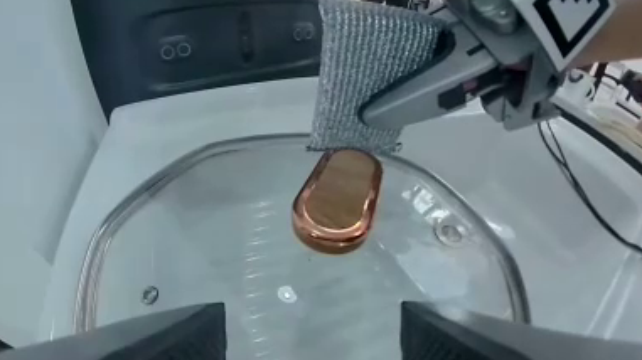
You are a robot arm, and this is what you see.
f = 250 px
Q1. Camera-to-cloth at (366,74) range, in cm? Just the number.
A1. 17.7

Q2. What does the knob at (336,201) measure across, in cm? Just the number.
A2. 3.7

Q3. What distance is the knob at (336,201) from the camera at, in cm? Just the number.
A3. 11.8

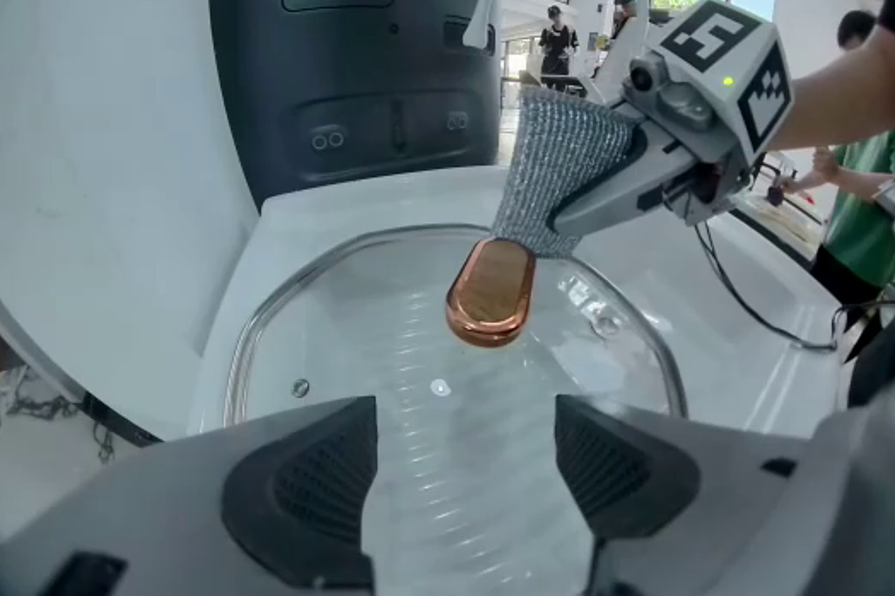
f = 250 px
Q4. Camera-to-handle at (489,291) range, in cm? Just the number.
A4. 11.9

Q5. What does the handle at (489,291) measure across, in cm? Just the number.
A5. 3.8

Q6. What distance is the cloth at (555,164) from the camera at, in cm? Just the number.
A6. 15.5

